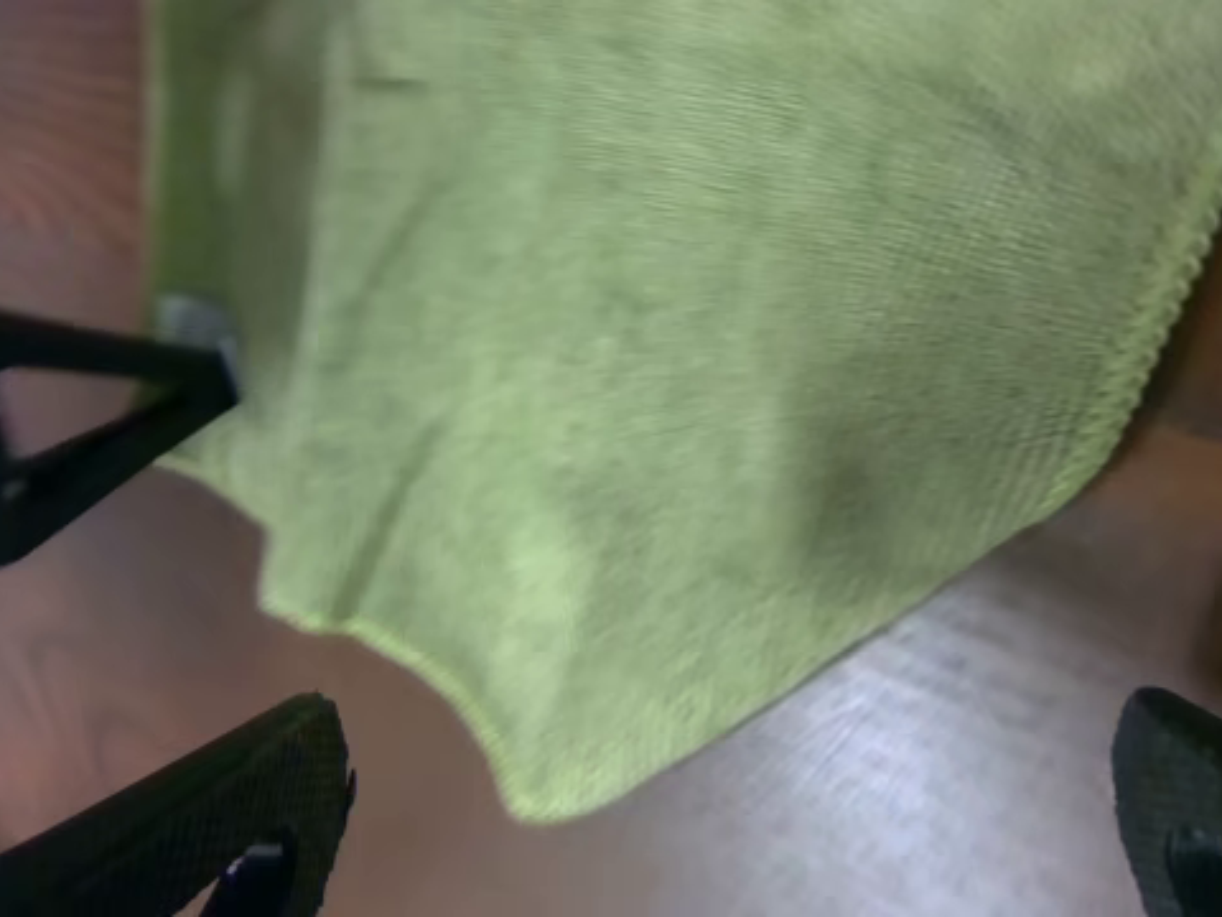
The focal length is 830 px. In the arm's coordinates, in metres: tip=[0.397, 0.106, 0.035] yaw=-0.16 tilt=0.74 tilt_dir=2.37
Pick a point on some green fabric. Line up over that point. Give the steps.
Green fabric: pixel (701, 276)
Where the gripper would land: (887, 668)
Gap right in the image ≈ -0.036 m
Gap up in the image ≈ 0.065 m
Image right, in the arm's axes = (cos(yaw), sin(yaw)) = (cos(-0.16), sin(-0.16)) = (0.987, -0.159)
Image up, in the arm's axes = (-sin(yaw), cos(yaw)) = (0.159, 0.987)
Move = gap right × image right + gap up × image up = -0.036 × (0.987, -0.159) + 0.065 × (0.159, 0.987) = (-0.025, 0.070) m
Target = tip + move = (0.397, 0.106) + (-0.025, 0.070) = (0.372, 0.176) m
Distance to move = √((-0.025)² + 0.070²) = 0.074 m
Lined up before the move (within 0.02 m)? 0.074 ≥ 0.02, so no
